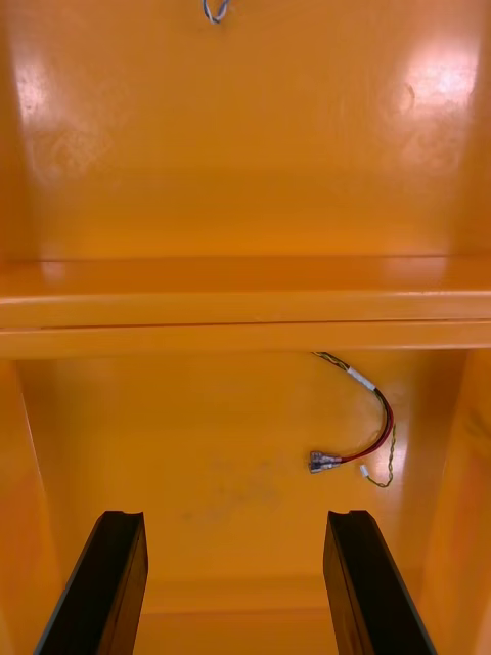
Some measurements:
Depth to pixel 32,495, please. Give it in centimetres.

Roughly 28.2 centimetres.

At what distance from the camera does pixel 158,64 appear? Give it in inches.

I'd say 8.1 inches.

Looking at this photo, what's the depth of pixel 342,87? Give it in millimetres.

Maybe 213 millimetres.

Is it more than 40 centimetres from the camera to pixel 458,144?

No.

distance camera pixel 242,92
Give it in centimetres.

Maybe 21.2 centimetres.

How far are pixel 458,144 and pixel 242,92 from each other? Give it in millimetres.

Best guess: 125 millimetres.

